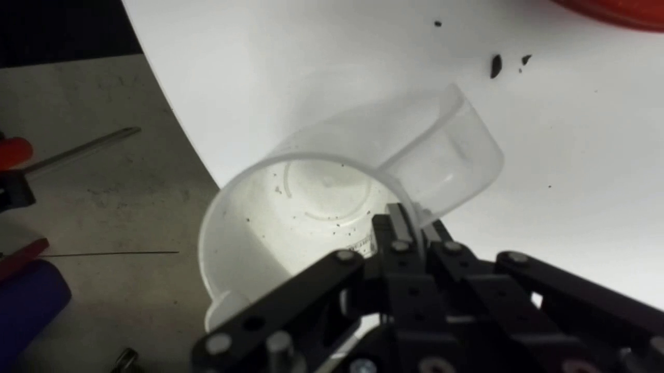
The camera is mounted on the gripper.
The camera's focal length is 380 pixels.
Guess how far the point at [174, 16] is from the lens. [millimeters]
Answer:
218
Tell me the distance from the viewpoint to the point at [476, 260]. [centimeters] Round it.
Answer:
12
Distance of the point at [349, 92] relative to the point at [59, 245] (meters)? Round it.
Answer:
1.42
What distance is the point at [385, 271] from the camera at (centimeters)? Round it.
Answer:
11
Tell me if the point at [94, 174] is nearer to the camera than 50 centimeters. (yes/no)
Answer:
No.
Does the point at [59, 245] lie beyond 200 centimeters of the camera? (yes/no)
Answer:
No.
